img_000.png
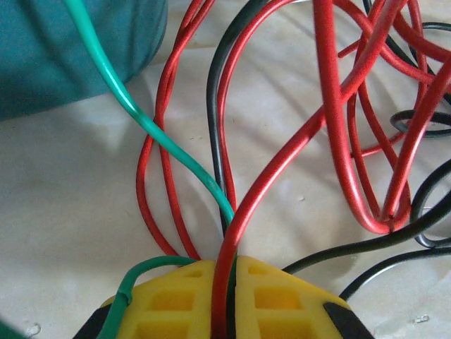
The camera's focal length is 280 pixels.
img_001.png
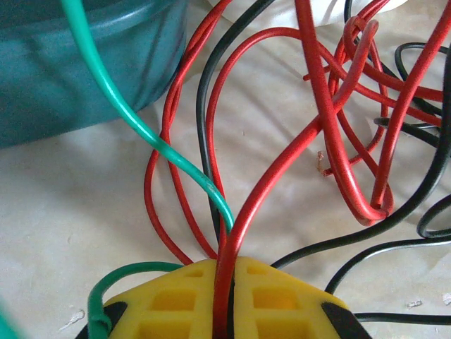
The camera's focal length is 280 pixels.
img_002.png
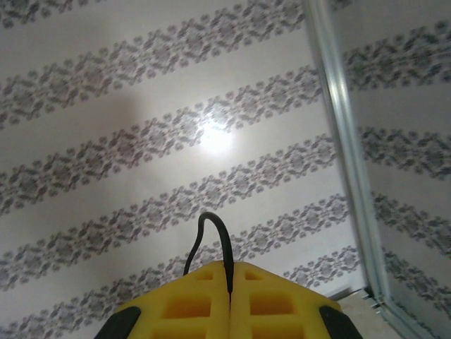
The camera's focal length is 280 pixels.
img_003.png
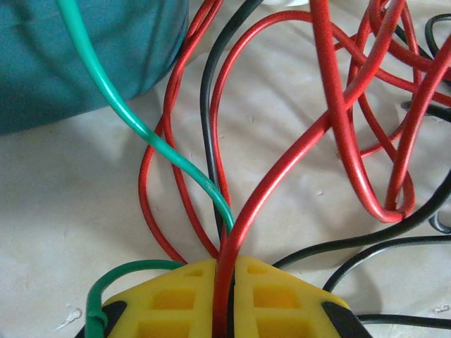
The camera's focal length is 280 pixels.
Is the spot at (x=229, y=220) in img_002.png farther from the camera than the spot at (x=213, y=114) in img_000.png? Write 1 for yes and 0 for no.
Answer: 1
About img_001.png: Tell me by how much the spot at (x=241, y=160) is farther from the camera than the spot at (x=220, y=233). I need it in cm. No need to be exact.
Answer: Roughly 2 cm.
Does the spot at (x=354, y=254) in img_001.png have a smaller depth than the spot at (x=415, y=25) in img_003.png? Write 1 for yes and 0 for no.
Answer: 1
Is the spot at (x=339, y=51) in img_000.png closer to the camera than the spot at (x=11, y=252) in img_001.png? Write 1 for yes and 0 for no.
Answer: 0
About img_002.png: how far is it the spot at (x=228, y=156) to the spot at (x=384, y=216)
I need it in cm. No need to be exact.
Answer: Roughly 33 cm.
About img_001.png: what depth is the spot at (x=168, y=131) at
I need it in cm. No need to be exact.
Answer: Roughly 13 cm.
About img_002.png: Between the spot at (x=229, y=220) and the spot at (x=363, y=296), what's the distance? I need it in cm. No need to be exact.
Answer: Roughly 36 cm.
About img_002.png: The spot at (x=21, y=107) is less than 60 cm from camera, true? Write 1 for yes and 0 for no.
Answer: 1
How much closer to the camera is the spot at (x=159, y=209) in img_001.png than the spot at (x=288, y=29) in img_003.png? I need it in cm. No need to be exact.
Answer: 2 cm.
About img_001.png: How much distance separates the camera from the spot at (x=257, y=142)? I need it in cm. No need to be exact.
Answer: Roughly 14 cm.
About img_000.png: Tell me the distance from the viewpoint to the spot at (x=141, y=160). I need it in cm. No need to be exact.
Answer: Roughly 11 cm.
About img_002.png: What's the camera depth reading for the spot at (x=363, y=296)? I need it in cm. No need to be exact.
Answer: Roughly 62 cm.
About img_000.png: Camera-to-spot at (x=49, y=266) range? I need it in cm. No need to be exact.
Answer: Roughly 10 cm.
